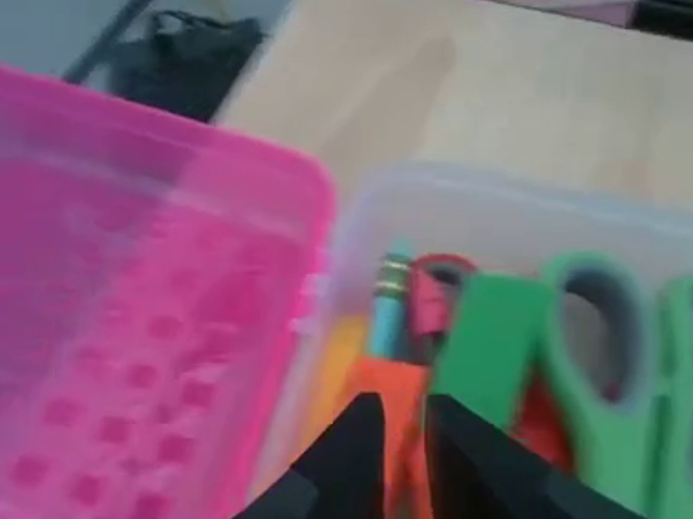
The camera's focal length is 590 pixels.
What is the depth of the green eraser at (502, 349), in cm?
14.4
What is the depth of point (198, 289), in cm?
18.4
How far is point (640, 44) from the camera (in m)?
0.24
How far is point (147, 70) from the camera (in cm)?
87.5
